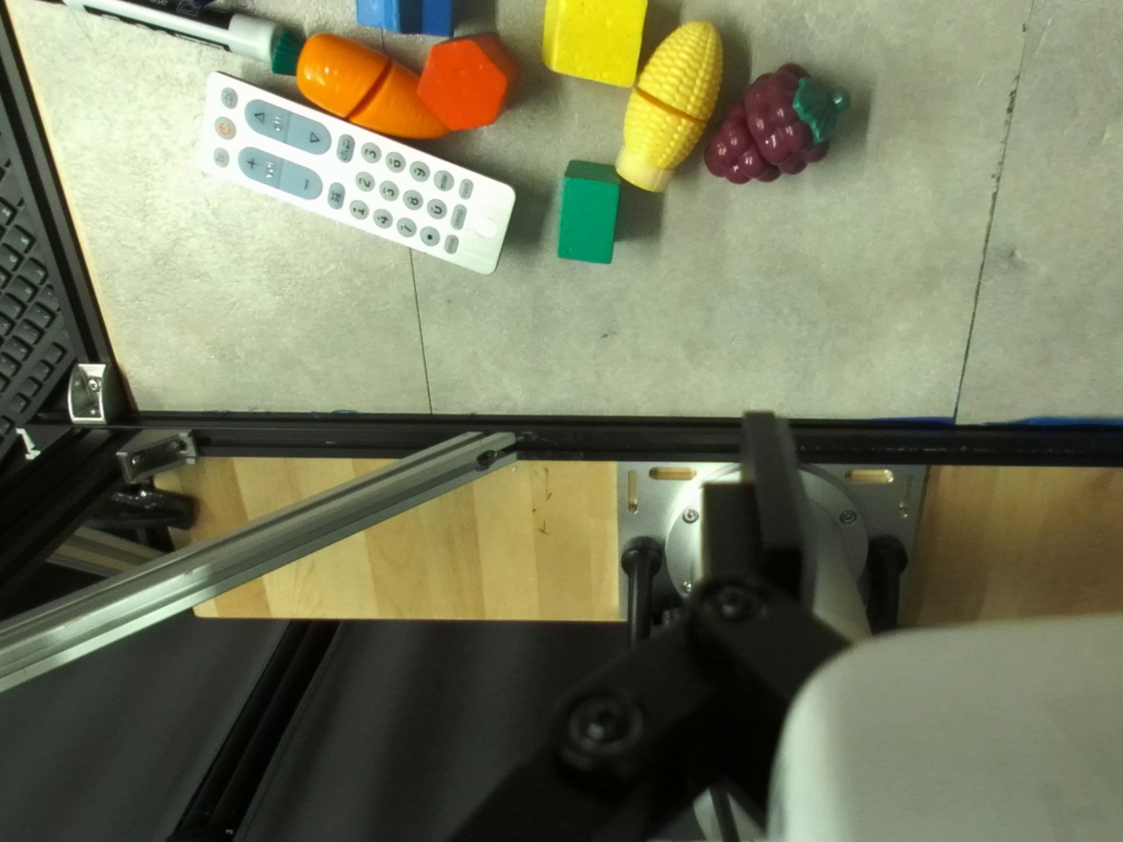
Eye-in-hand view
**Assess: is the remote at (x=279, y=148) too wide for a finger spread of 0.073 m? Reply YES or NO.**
NO.

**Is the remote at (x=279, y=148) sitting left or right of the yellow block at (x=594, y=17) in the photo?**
left

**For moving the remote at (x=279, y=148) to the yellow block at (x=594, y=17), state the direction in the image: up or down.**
up

